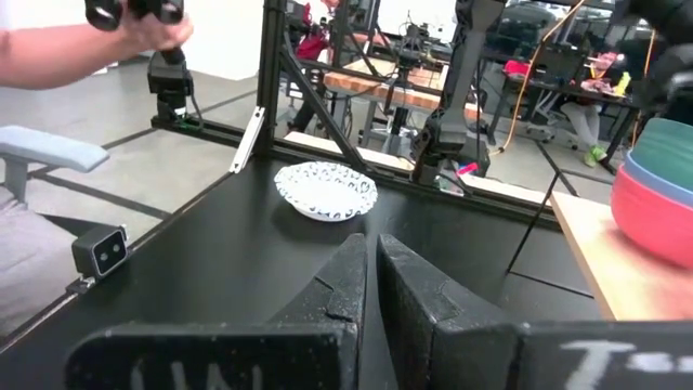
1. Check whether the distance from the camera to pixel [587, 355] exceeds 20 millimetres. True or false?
True
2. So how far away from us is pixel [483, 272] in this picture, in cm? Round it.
About 53 centimetres
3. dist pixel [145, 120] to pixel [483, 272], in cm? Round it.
About 320 centimetres
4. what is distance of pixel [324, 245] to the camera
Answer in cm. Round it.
About 54 centimetres
